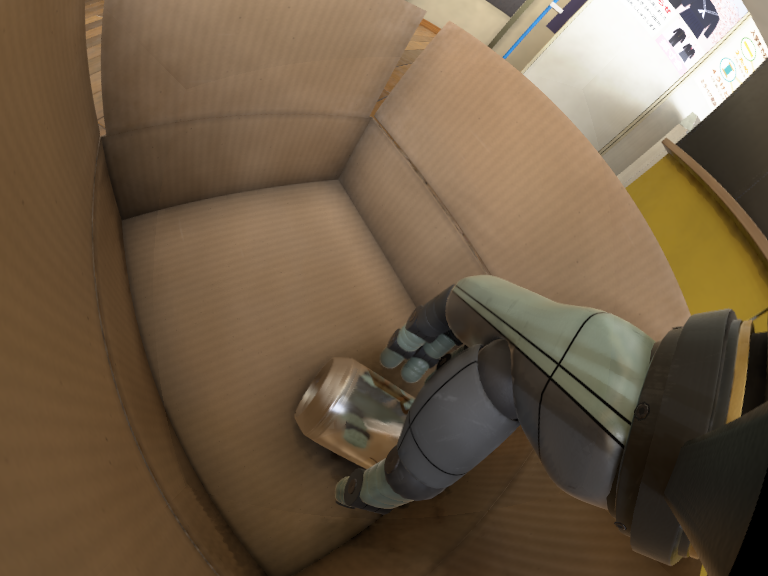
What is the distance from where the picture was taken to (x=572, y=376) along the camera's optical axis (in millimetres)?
59

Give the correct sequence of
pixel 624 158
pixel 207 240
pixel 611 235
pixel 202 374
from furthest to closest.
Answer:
pixel 624 158, pixel 207 240, pixel 202 374, pixel 611 235

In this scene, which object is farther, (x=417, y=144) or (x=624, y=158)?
(x=624, y=158)

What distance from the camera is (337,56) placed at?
0.628 feet

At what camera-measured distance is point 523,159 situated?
192 mm

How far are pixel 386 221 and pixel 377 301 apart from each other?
8.8 centimetres

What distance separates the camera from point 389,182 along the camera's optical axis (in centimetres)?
29.2

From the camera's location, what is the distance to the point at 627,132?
3.657 ft

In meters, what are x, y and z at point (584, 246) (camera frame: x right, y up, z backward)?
(0.145, 0.030, -0.177)

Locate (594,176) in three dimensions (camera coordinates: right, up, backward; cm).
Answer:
(14.8, 7.8, -15.9)

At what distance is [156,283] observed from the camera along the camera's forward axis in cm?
19.6

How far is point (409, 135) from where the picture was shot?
0.256 m

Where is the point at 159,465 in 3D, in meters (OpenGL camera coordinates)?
(-0.103, -0.082, -0.090)

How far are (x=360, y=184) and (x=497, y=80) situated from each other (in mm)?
192

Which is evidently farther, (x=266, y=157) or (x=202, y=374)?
(x=266, y=157)

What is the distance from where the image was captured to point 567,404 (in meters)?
0.056

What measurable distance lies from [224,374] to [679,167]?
0.982m

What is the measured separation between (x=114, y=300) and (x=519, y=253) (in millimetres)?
286

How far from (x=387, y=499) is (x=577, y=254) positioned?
7.82 inches

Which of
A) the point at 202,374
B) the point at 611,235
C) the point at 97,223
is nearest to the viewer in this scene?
the point at 97,223

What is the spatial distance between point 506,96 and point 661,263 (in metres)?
0.170

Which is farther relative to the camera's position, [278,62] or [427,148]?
[427,148]

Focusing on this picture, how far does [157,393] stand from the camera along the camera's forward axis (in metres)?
0.158
